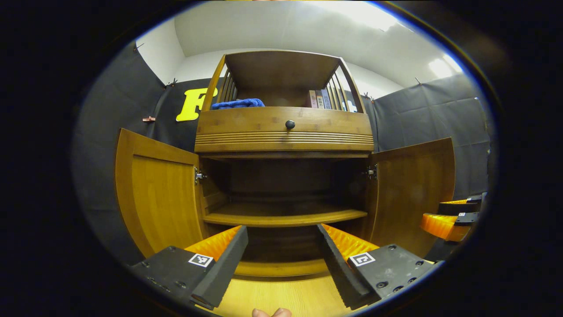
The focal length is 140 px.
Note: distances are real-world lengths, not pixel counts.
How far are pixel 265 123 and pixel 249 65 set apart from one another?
495mm

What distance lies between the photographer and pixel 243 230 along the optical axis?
0.139 meters

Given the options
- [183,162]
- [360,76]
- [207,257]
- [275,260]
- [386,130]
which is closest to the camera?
[207,257]

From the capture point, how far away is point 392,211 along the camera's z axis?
10.27 inches

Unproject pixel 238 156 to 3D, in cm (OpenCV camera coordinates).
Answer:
(-11.9, -1.5, 38.2)

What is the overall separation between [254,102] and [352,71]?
5.560 feet

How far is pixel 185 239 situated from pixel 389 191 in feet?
1.757

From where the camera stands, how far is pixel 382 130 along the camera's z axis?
103.6 centimetres

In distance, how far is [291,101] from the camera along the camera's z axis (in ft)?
2.665

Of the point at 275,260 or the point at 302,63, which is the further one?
the point at 302,63

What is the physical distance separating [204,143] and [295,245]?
2.241 ft

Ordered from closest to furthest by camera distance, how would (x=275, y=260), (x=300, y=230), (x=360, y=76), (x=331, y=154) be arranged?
(x=331, y=154) < (x=275, y=260) < (x=300, y=230) < (x=360, y=76)

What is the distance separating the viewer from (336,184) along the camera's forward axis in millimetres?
663

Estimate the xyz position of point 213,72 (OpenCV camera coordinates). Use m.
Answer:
(-0.595, -0.881, 0.896)

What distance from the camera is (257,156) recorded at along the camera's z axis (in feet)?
1.259

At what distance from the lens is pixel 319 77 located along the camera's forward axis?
66.0 centimetres

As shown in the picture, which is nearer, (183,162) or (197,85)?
(183,162)

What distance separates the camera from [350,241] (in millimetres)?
94

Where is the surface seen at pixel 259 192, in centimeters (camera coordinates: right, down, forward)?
(-11.6, 18.8, 73.4)

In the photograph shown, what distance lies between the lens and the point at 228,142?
370 millimetres

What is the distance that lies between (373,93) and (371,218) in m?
1.575

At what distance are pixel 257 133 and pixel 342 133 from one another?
249mm
